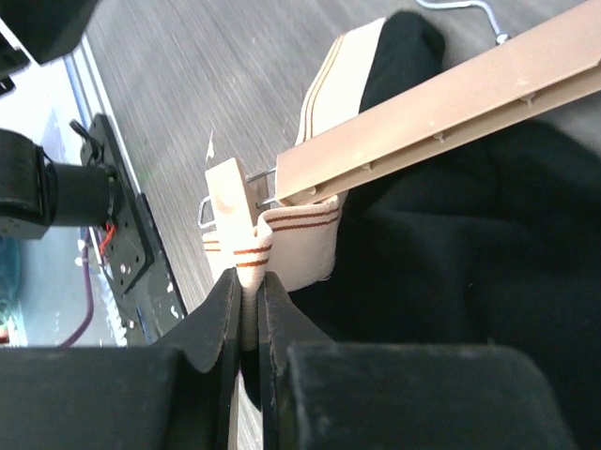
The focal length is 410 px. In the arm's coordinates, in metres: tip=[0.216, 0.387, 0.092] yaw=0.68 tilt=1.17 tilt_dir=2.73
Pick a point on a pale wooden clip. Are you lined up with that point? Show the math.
Pale wooden clip: pixel (592, 47)
Going straight down, the gripper lands at: (340, 275)
Offset right in the image ≈ 0.097 m
Offset up in the image ≈ 0.067 m
Image right, in the arm's axes = (cos(yaw), sin(yaw)) = (cos(0.68), sin(0.68)) = (0.778, 0.629)
Image up, in the arm's axes = (-sin(yaw), cos(yaw)) = (-0.629, 0.778)
Move = offset right × image right + offset up × image up = 0.097 × (0.778, 0.629) + 0.067 × (-0.629, 0.778) = (0.033, 0.113) m
Goal = tip + move = (0.216, 0.387) + (0.033, 0.113) = (0.249, 0.500) m
Length of the move = √(0.033² + 0.113²) = 0.118 m
Lined up (within 0.02 m)? 0.118 ≥ 0.02, so no
